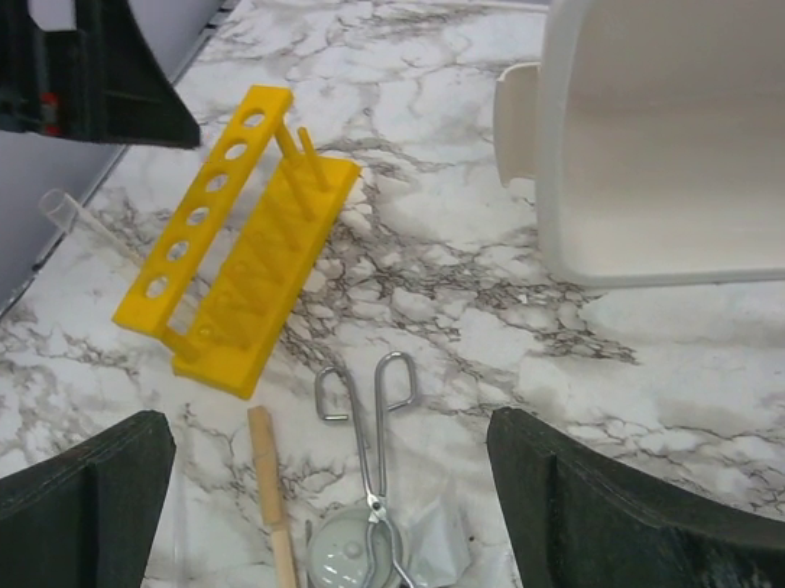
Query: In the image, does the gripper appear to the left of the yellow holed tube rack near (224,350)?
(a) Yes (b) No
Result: (b) No
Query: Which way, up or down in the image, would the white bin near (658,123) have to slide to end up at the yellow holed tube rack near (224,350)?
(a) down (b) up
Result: (a) down
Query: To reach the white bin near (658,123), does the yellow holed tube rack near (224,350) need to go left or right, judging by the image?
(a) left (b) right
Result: (b) right
